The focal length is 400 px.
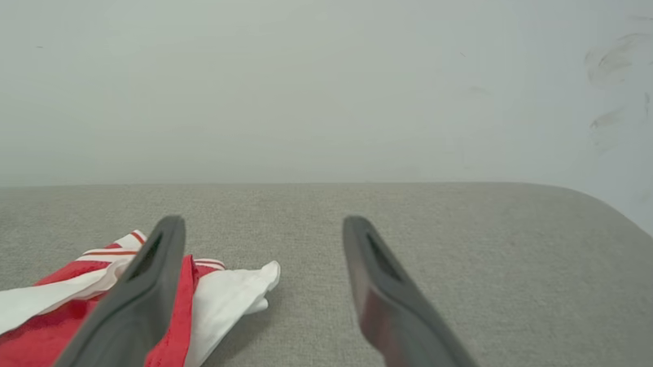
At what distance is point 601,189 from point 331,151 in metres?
0.450

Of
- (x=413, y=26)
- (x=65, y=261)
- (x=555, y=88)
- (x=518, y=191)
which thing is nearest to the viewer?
(x=65, y=261)

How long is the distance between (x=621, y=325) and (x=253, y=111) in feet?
1.628

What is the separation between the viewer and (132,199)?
441mm

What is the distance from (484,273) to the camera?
0.355 m

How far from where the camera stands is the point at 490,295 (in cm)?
33.0

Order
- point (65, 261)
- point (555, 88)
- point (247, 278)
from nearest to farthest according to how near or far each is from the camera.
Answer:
point (247, 278) < point (65, 261) < point (555, 88)

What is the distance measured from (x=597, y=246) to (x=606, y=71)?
34.8 cm

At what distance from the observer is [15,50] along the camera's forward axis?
54.3 centimetres

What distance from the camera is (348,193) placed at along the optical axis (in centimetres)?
47.7

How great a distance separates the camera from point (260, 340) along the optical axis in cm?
27.0

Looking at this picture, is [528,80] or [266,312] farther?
[528,80]

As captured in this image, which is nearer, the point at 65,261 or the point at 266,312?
the point at 266,312

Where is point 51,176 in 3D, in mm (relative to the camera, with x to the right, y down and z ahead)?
(-491, -16, 640)

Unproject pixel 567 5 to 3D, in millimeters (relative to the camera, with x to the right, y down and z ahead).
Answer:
(318, -238, 591)

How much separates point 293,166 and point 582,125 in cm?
44.4

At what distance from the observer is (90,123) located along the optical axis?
0.602 m

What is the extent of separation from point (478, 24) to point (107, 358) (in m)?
0.632

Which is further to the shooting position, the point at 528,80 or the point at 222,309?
the point at 528,80

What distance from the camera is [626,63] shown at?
63.2 centimetres

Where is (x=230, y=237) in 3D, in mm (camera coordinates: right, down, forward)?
(-93, 52, 375)

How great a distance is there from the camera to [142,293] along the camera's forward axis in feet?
0.248

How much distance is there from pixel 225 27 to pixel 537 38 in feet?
1.426
